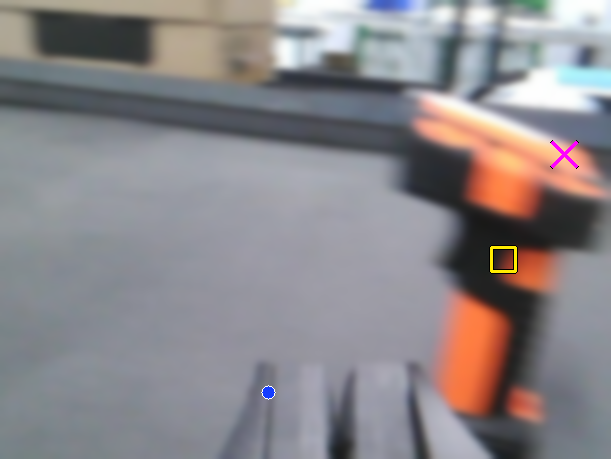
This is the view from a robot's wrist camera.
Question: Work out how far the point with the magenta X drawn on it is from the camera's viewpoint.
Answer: 28.1 cm.

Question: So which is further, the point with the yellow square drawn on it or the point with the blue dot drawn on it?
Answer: The point with the yellow square drawn on it.

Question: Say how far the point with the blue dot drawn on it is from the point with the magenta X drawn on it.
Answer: 22.5 cm.

